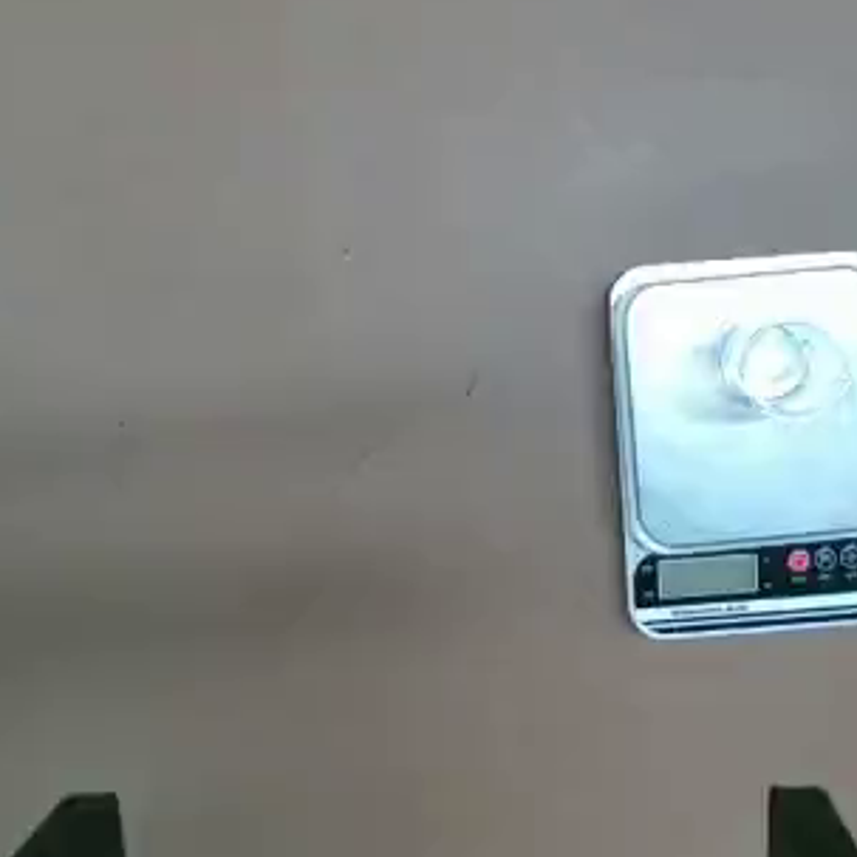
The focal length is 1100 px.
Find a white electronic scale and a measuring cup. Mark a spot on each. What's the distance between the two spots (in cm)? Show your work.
White electronic scale: pixel (750, 445), depth ≈ 57.7 cm
Measuring cup: pixel (767, 363), depth ≈ 56.7 cm
Difference across the image ≈ 4.3 cm
Depth difference = 57.7 − 56.7 = 1.0 cm
Total distance = √(difference across the image² + depth difference²) = √(4.3² + 1.0²) = 4.4 cm
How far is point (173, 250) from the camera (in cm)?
59.0
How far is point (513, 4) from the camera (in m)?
0.58
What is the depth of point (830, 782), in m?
0.63
